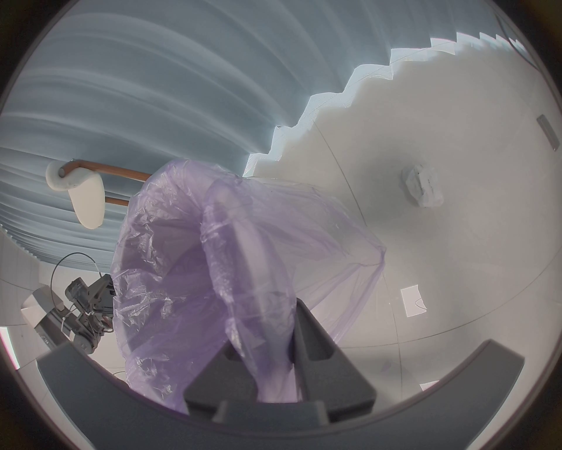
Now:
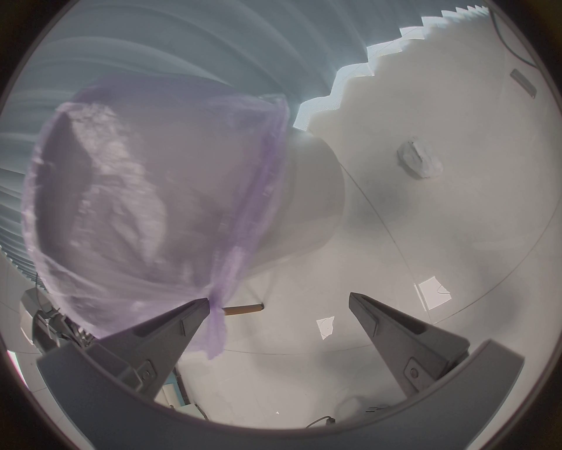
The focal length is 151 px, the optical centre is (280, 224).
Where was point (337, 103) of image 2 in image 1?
[348, 101]
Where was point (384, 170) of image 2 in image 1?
[383, 187]
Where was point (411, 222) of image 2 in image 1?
[398, 246]
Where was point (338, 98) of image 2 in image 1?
[350, 96]
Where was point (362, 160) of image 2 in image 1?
[364, 171]
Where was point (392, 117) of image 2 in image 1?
[404, 131]
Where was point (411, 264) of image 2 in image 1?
[389, 285]
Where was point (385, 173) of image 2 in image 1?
[384, 190]
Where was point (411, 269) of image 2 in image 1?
[388, 289]
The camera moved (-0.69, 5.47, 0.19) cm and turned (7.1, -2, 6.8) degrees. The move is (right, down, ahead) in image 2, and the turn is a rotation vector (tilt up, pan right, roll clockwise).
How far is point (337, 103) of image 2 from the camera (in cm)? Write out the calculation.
Same point in image 1: (348, 101)
Lens distortion: too large to triangulate
Estimated depth ~ 43.6 cm
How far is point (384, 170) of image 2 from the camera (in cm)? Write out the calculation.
Same point in image 1: (383, 187)
Lens distortion: too large to triangulate
Estimated depth ~ 32.9 cm
